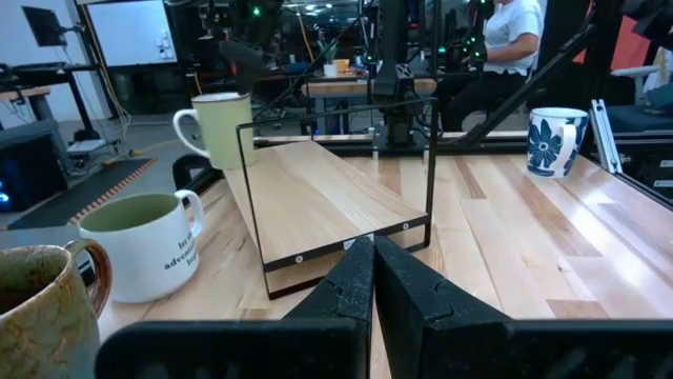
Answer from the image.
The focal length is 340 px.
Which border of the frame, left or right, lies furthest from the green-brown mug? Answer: right
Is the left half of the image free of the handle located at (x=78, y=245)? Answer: no
